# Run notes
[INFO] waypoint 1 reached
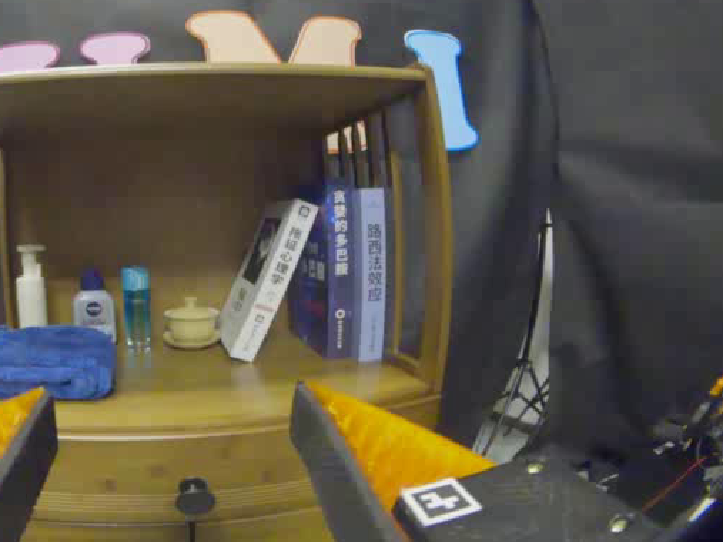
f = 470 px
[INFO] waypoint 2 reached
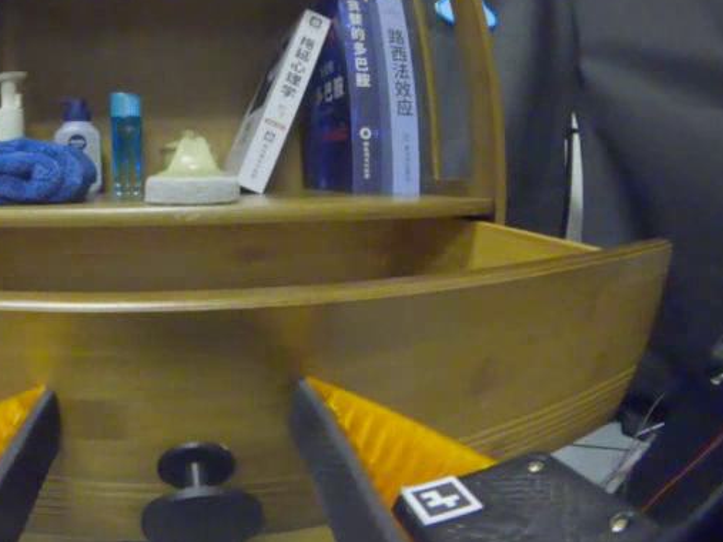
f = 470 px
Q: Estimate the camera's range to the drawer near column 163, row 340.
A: Its depth is about 0.140 metres.
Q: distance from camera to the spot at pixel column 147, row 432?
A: The camera is 0.146 metres from the spot at pixel column 147, row 432.
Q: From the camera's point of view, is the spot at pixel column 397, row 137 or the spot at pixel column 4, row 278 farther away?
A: The spot at pixel column 397, row 137 is more distant.
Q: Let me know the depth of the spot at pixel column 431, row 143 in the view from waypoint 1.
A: About 0.492 metres.
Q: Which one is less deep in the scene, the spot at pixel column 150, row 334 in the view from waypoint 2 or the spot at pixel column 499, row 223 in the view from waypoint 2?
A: It looks like the spot at pixel column 150, row 334 in the view from waypoint 2 is nearer.
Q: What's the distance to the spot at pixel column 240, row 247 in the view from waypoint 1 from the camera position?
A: About 0.755 metres.
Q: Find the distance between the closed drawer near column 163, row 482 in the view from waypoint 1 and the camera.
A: Its depth is about 0.389 metres.
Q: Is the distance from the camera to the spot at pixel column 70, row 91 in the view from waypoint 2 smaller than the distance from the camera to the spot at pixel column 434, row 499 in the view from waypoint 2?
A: No
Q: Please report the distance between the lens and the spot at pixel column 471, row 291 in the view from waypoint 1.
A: That's 1.065 metres.
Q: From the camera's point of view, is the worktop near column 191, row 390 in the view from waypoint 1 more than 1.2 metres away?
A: No
